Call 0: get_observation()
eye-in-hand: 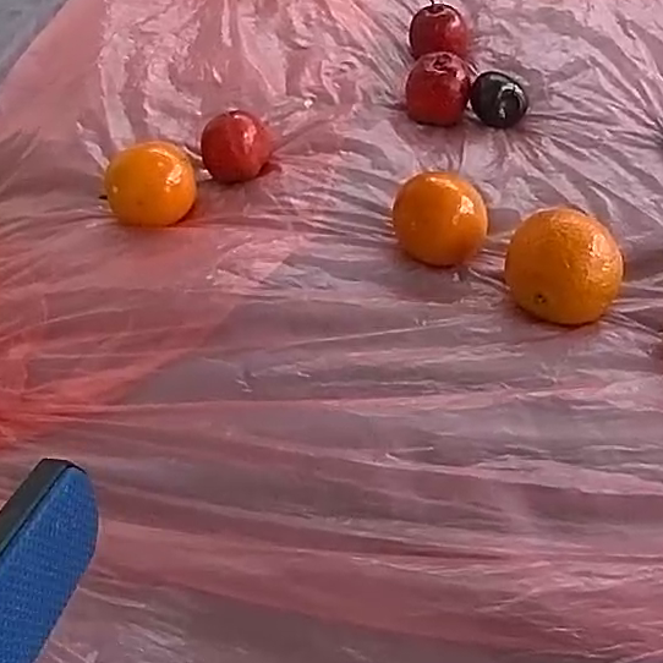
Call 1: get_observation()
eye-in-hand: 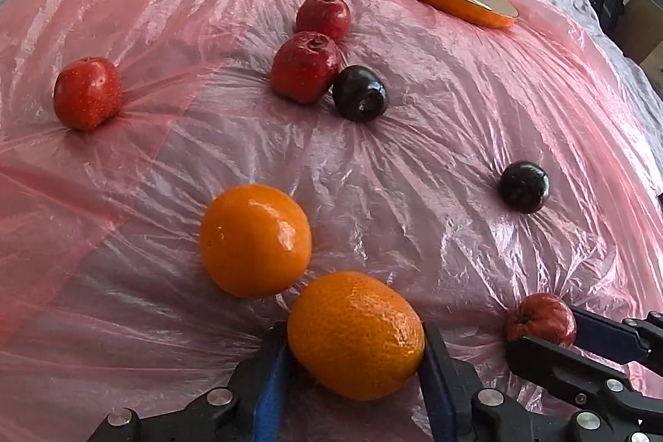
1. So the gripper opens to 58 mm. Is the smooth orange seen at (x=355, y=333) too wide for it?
No
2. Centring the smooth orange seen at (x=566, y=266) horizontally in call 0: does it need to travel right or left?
Left
